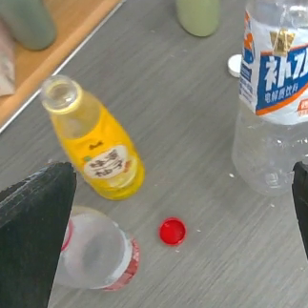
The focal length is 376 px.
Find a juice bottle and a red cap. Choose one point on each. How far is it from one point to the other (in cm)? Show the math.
Juice bottle: pixel (98, 146), depth ~ 33.9 cm
Red cap: pixel (173, 231), depth ~ 44.2 cm
Difference across the image ~ 12.3 cm
Depth difference = 44.2 - 33.9 = 10.3 cm
Total distance = sqrt(difference across the image**2 + depth difference**2) = sqrt(12.3**2 + 10.3**2) = 16.0 cm
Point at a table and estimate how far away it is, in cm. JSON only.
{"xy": [199, 306], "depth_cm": 41.1}
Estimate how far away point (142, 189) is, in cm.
47.2
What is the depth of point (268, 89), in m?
0.251
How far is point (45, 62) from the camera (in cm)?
55.1
